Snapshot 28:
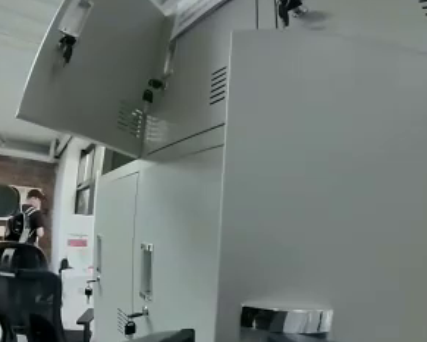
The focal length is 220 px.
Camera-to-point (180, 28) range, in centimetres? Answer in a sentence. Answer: Point (180, 28) has a depth from the camera of 47.5 cm.
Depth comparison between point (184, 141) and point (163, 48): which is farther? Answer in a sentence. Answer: Comparing point (163, 48) and point (184, 141), the more distant object is point (163, 48).
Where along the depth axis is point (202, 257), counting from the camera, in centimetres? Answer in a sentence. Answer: From where the picture was taken, point (202, 257) is about 27.9 cm away.
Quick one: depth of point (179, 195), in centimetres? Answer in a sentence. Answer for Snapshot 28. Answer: Point (179, 195) has a depth from the camera of 34.4 cm.
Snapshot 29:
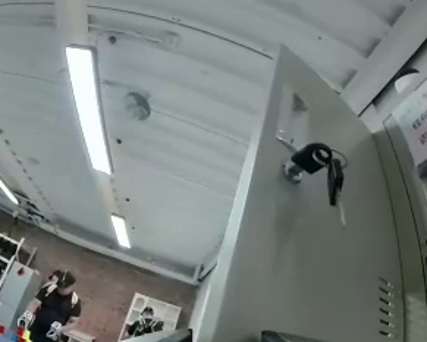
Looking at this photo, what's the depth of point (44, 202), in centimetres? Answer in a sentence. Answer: Point (44, 202) sits 386.6 cm from the camera.
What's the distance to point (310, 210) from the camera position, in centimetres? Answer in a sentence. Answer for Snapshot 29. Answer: Point (310, 210) is at a depth of 15.4 cm.
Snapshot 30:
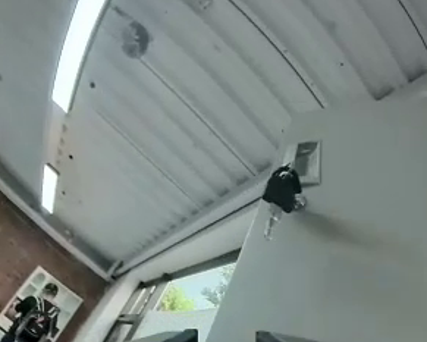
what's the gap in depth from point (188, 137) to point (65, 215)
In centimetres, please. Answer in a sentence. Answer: The range offset of point (65, 215) beyond point (188, 137) is 178.7 cm.
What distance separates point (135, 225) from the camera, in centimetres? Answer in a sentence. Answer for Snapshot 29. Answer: The image puts point (135, 225) at a depth of 368.5 cm.
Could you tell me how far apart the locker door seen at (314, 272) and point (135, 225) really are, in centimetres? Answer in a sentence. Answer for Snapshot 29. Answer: Measured point to point, the locker door seen at (314, 272) and point (135, 225) are 393.5 cm apart.
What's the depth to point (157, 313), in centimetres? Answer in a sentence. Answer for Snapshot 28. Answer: The image puts point (157, 313) at a depth of 32.5 cm.
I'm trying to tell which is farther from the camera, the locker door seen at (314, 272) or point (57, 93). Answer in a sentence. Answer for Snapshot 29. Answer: Comparing the locker door seen at (314, 272) with point (57, 93), the object at greater depth is point (57, 93).
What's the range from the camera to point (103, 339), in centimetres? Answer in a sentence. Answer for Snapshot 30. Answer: Point (103, 339) has a depth from the camera of 246.2 cm.
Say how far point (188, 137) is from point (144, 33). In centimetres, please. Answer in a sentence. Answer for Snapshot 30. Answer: Between point (188, 137) and point (144, 33), the distance is 87.5 cm.
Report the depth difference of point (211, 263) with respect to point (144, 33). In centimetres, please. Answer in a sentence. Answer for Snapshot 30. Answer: The distance from the camera to point (211, 263) exceeds that to point (144, 33) by 99.2 cm.
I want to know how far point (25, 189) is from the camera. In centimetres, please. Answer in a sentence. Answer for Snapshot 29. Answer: Point (25, 189) lies at roughly 374.6 cm from the camera.
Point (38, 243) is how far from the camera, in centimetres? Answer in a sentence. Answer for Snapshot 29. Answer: Point (38, 243) appears at a camera distance of 417.2 cm.
